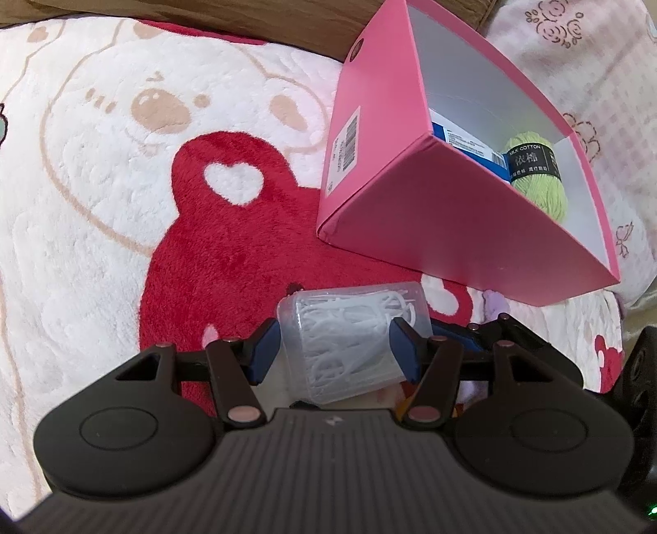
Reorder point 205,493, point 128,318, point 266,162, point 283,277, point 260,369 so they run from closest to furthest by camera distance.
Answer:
point 205,493
point 260,369
point 128,318
point 283,277
point 266,162

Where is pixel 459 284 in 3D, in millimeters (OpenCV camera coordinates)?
(103, 24, 234)

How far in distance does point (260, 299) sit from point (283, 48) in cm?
22.5

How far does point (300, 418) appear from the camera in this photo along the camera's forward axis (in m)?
0.06

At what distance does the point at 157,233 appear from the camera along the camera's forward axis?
145 millimetres

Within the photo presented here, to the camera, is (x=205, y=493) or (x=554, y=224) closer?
(x=205, y=493)

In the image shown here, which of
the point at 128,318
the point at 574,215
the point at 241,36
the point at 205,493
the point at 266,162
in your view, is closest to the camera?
the point at 205,493

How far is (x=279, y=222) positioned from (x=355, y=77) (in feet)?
0.39

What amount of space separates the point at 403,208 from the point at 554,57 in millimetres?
316

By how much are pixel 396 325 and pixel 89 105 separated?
0.791 ft

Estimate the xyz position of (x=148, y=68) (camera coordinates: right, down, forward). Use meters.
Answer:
(-0.140, -0.142, 0.171)

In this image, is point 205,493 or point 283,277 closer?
point 205,493

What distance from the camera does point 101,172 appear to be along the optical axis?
13.9cm

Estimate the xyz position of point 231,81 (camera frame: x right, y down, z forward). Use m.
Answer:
(-0.076, -0.130, 0.197)

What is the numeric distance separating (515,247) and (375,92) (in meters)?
0.12

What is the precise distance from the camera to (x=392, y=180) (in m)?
0.12

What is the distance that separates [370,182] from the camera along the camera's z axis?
5.08 inches

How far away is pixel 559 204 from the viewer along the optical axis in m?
0.25

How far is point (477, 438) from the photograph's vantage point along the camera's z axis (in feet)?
0.16

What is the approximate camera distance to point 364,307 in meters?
0.16

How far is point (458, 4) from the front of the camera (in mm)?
203

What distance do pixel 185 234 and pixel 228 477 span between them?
0.14 metres

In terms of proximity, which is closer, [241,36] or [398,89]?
[398,89]
